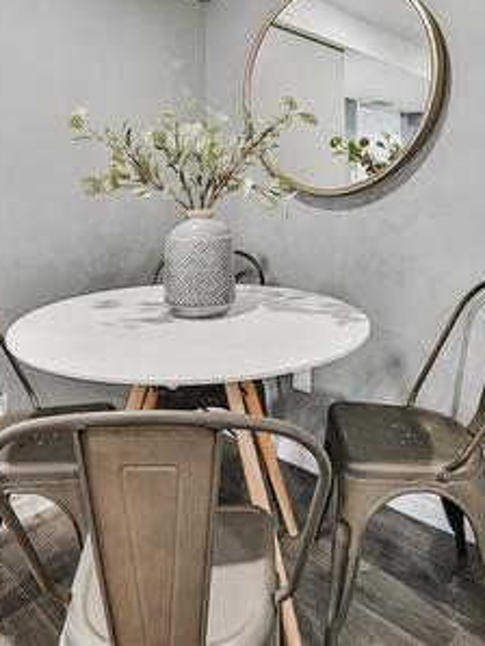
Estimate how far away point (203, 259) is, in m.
1.609
